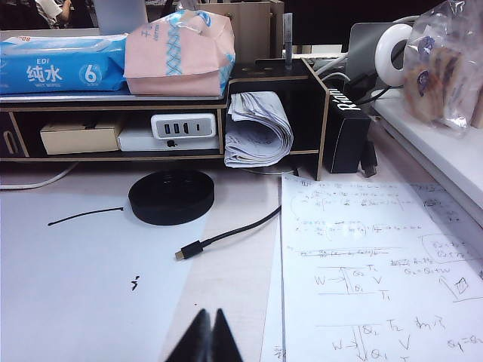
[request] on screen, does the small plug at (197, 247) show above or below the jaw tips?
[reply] above
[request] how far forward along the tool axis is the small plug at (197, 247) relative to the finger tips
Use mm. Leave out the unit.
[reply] 187
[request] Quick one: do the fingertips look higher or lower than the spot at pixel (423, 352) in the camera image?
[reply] higher
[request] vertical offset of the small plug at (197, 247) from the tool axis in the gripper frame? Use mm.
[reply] 149 down
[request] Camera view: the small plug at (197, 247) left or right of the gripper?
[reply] left
